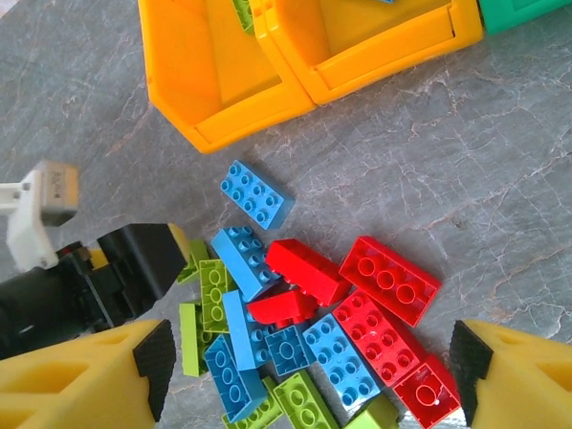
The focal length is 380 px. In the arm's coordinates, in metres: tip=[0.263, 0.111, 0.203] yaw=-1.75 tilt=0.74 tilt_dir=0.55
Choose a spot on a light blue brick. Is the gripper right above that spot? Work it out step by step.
Light blue brick: at (236, 246)
Spot straight below the gripper: (455, 264)
Offset right in the image ≈ -0.167 m
Offset up in the image ≈ 0.008 m
Image right, in the arm's axes = (cos(yaw), sin(yaw)) = (cos(-1.75), sin(-1.75)) = (-0.178, -0.984)
Image up, in the arm's axes = (-sin(yaw), cos(yaw)) = (0.984, -0.178)
Move = offset right × image right + offset up × image up = -0.167 × (-0.178, -0.984) + 0.008 × (0.984, -0.178) = (0.038, 0.163) m
New position = tip + move = (0.263, 0.111) + (0.038, 0.163) = (0.301, 0.274) m
Length of the move = √(0.038² + 0.163²) = 0.167 m
Lined up (within 0.02 m)? 0.167 ≥ 0.02, so no
